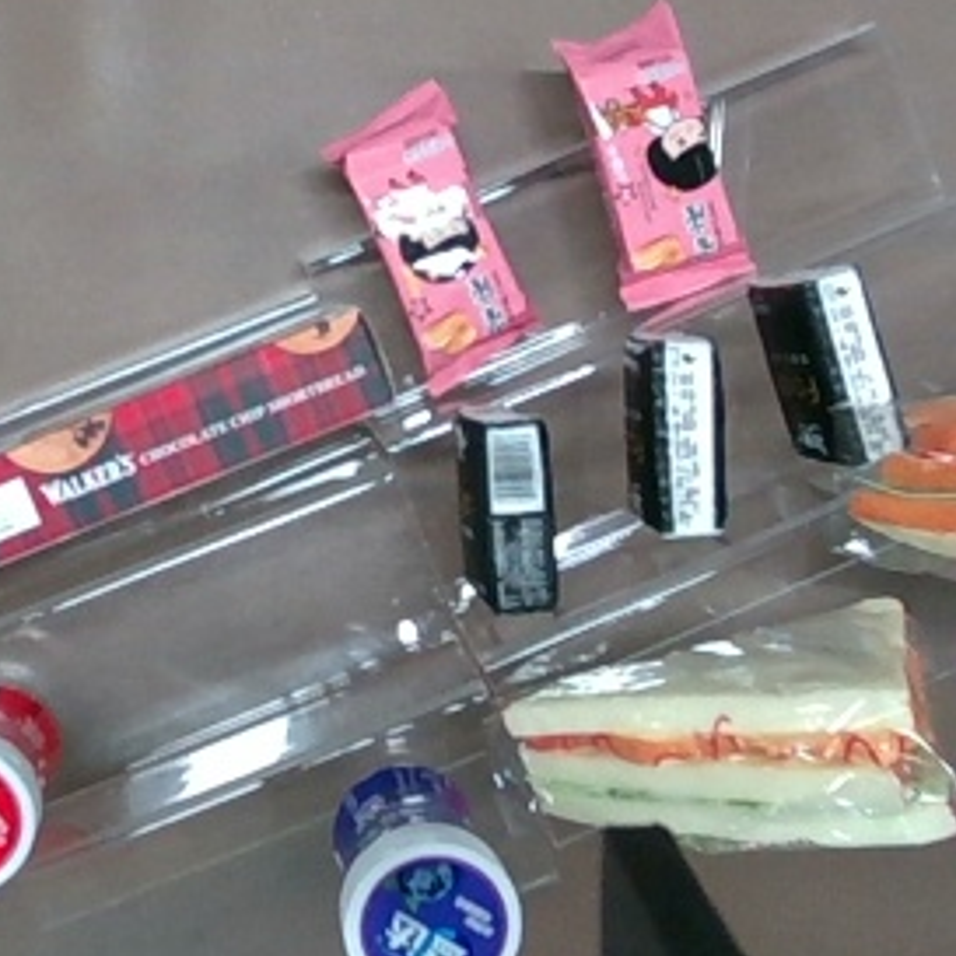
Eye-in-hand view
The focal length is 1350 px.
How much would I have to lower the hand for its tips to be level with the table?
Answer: 47.9 cm.
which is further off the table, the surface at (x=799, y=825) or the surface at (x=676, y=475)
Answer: The surface at (x=799, y=825).
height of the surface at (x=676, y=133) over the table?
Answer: 6.4 cm.
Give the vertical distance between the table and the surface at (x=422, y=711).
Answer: 1.5 cm.
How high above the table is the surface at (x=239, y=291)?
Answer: 0.0 cm.
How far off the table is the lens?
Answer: 63.3 cm.
